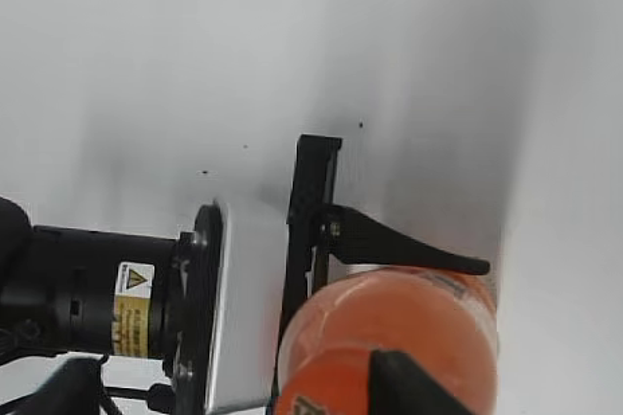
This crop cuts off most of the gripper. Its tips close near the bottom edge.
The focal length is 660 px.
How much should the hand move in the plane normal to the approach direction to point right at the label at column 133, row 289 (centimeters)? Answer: The alignment correction needed for the label at column 133, row 289 in the end effector's frame is 3.9cm to the left and 4.7cm down.
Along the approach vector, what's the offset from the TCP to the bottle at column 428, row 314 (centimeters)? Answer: 5.3cm along the approach axis.
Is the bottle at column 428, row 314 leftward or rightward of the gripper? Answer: I'd say right.
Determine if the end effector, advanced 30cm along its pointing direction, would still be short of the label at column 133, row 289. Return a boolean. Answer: False
